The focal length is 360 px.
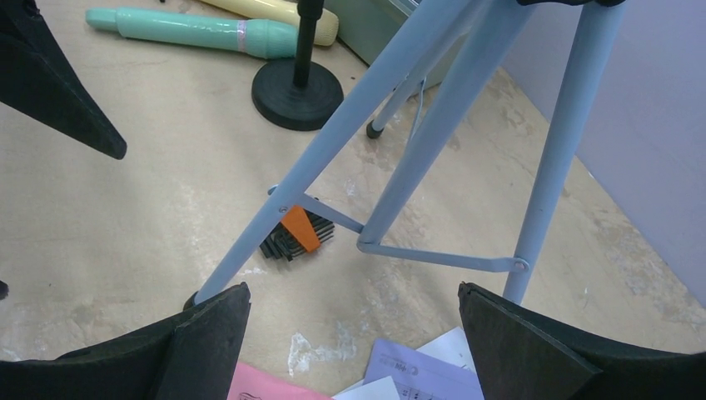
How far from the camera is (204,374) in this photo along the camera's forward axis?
10.1cm

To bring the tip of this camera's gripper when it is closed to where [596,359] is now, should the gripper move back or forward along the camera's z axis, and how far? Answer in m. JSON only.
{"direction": "back", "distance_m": 0.082}

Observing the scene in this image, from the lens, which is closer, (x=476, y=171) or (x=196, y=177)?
(x=196, y=177)

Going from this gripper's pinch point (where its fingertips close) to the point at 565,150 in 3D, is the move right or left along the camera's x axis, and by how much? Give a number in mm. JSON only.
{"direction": "right", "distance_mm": 95}

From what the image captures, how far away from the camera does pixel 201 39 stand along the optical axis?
42.4 centimetres

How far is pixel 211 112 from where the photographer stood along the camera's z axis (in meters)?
0.40

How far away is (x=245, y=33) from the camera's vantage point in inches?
16.78

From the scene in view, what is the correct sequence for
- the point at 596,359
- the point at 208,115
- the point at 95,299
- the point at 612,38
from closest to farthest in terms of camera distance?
the point at 596,359
the point at 612,38
the point at 95,299
the point at 208,115

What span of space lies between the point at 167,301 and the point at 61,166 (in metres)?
0.17

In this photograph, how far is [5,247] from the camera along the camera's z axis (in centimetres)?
28.4

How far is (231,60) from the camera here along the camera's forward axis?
0.45m

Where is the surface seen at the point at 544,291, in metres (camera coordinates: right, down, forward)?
(0.198, 0.093, 0.384)

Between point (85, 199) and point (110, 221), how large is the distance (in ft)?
0.11

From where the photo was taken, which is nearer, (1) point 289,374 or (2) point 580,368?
(2) point 580,368

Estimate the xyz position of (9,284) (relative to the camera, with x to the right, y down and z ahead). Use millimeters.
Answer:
(-267, 61, 272)

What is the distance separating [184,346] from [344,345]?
0.24 meters

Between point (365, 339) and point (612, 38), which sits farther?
point (365, 339)

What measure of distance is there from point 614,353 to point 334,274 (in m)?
0.28

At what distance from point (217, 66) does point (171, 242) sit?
23.4 centimetres

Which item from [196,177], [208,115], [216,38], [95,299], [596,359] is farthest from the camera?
[216,38]

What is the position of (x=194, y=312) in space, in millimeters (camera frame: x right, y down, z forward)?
(-47, 31, 103)

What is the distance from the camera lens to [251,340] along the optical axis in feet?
0.96

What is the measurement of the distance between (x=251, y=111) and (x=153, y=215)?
159 millimetres

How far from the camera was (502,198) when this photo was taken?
43.8 cm

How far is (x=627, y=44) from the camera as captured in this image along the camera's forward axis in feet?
1.42

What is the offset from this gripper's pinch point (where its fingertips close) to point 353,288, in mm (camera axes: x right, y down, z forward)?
(-3, 42, 190)

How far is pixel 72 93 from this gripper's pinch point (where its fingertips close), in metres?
0.18
